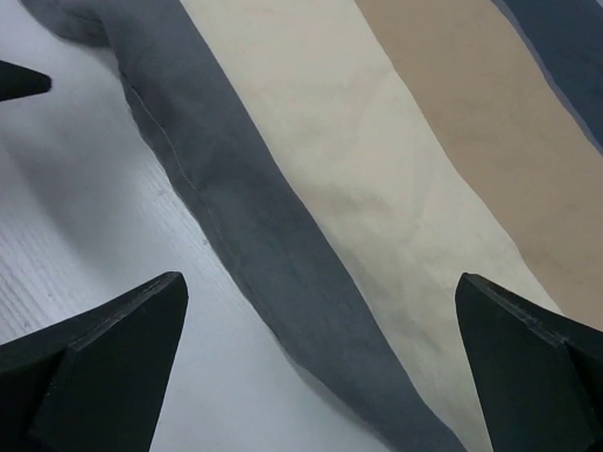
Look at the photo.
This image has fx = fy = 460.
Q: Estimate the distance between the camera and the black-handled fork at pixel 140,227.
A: Not in the image.
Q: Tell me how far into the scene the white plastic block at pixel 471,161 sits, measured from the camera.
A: Not in this picture.
